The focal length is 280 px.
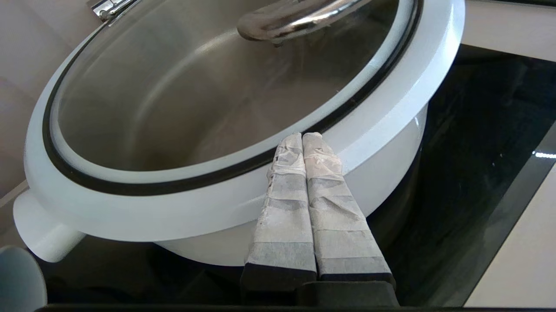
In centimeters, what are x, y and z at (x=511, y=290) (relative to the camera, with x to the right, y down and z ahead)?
(15.0, 8.4, 18.1)

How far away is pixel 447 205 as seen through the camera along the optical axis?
0.218m

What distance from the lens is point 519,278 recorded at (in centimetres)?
18.2

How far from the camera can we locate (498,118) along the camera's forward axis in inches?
9.73

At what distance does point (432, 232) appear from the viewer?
0.212m

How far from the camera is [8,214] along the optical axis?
37.4 centimetres

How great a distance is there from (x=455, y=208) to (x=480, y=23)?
0.241m

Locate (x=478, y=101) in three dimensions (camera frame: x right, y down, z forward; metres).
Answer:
(0.187, -0.055, 0.262)

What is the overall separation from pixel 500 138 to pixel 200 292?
29.3 cm

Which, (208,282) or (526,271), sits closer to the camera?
(526,271)

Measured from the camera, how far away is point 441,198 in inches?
8.76

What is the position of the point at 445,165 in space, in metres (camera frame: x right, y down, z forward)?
(0.140, 0.005, 0.236)

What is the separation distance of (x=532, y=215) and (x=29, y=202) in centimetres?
36.7

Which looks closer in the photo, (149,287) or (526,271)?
(526,271)

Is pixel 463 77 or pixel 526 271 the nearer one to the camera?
pixel 526 271

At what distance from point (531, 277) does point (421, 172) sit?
0.322 ft

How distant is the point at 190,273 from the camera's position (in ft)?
0.861

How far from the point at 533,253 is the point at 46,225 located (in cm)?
34.0

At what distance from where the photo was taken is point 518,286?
181mm

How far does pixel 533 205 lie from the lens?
0.203m

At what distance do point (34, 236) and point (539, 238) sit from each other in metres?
0.352
